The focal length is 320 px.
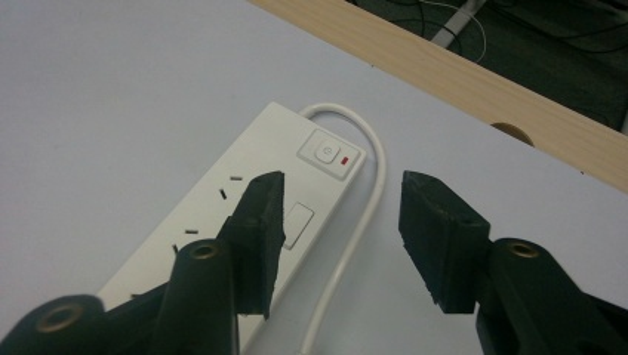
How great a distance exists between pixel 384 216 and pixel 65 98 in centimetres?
28.3

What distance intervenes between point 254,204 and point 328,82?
0.780ft

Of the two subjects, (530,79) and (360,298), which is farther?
(530,79)

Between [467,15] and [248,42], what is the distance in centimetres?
165.5

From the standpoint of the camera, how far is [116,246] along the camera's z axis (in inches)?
8.43

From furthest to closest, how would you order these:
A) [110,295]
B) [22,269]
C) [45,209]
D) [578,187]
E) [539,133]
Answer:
[539,133]
[578,187]
[45,209]
[22,269]
[110,295]

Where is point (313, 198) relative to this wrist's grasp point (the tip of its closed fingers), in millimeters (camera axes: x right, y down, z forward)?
(-9, 8, 101)

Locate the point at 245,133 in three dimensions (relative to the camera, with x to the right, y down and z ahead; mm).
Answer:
(-50, -32, 235)

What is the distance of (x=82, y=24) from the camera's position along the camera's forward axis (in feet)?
1.049

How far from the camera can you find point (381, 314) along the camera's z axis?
0.205 m

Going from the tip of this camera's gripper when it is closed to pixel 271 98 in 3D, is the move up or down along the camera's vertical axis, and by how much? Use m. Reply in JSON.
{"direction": "up", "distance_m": 0.076}

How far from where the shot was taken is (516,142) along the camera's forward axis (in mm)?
279

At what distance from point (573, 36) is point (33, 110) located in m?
2.172

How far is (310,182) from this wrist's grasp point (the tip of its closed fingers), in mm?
108

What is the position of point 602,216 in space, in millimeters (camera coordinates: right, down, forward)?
(225, 31, 250)

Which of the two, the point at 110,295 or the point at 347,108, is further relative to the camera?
the point at 347,108

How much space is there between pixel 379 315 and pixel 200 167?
0.545ft

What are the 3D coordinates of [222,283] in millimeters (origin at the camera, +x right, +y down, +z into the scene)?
(-17, 20, 62)

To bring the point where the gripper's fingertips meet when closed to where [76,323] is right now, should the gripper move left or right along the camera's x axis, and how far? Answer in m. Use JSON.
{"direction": "left", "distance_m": 0.050}

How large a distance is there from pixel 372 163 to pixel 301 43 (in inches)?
5.91

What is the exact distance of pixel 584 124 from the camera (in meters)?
0.331

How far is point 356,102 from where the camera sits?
29.0 cm

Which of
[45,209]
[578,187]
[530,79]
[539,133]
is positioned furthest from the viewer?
[530,79]

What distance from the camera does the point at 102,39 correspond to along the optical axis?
0.311m

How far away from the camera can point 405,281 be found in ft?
0.710

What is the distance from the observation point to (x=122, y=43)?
1.014ft

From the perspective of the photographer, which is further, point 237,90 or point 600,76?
point 600,76
